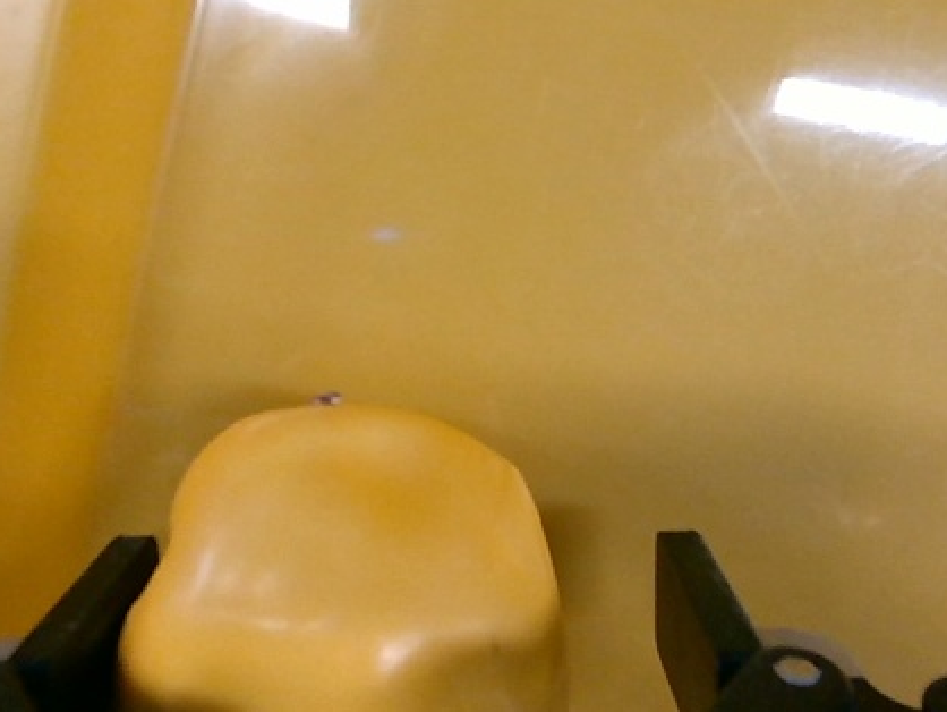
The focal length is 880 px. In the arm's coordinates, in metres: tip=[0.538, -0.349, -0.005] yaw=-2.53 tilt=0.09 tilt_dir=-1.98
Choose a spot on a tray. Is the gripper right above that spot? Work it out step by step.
Tray: at (664, 98)
Spot straight below the gripper: (411, 593)
Error right in the picture ≈ 0.050 m
Error up in the picture ≈ 0.092 m
Picture right, in the arm's axes = (cos(yaw), sin(yaw)) = (cos(-2.53), sin(-2.53)) = (-0.819, -0.574)
Picture up, in the arm's axes = (-sin(yaw), cos(yaw)) = (0.574, -0.819)
Move = error right × picture right + error up × picture up = 0.050 × (-0.819, -0.574) + 0.092 × (0.574, -0.819) = (0.012, -0.104) m
New position = tip + move = (0.538, -0.349) + (0.012, -0.104) = (0.550, -0.453) m
Distance to move = √(0.012² + (-0.104)²) = 0.105 m
Lined up (within 0.02 m)? 0.105 ≥ 0.02, so no
